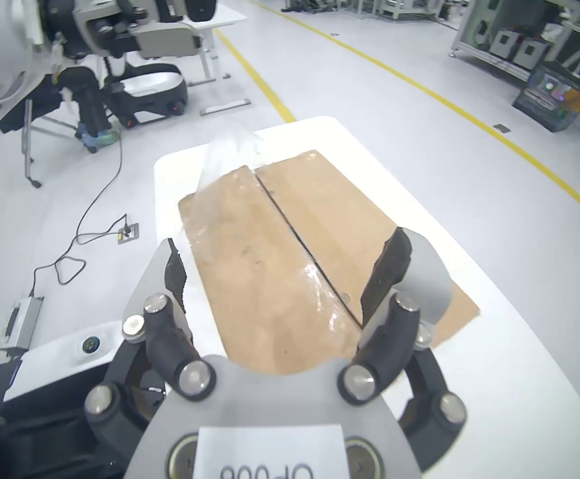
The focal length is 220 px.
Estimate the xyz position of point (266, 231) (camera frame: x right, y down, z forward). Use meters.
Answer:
(-0.019, -0.002, 0.272)

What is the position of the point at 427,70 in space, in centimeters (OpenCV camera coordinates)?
(163.5, -181.5, 223.6)

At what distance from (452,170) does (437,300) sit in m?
1.771

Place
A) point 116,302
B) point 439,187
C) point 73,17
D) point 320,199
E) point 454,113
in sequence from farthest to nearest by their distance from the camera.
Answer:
point 454,113 → point 439,187 → point 116,302 → point 320,199 → point 73,17

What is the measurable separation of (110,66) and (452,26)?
512.2 cm

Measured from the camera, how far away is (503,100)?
1862 mm

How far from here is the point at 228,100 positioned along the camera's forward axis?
79.76 inches

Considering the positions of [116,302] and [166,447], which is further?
[116,302]

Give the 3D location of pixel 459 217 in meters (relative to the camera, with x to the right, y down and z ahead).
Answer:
(1.028, -0.089, 1.190)

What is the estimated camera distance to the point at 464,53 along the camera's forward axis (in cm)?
254.0

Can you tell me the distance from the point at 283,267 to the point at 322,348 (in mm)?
89

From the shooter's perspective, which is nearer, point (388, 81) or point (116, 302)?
point (116, 302)

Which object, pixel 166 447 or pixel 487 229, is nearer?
pixel 166 447

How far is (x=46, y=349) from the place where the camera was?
2.023 ft

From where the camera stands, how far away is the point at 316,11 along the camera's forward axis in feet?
12.634

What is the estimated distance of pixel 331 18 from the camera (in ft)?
11.632

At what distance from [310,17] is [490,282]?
5.115 metres

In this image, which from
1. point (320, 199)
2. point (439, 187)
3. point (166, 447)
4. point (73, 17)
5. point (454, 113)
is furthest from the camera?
point (454, 113)

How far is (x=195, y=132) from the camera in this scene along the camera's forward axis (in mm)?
1759

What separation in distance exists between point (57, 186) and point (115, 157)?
1.468 ft

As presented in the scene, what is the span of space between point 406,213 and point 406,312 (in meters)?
0.477

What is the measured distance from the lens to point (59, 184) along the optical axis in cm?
151.3

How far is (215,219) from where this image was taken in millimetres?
289
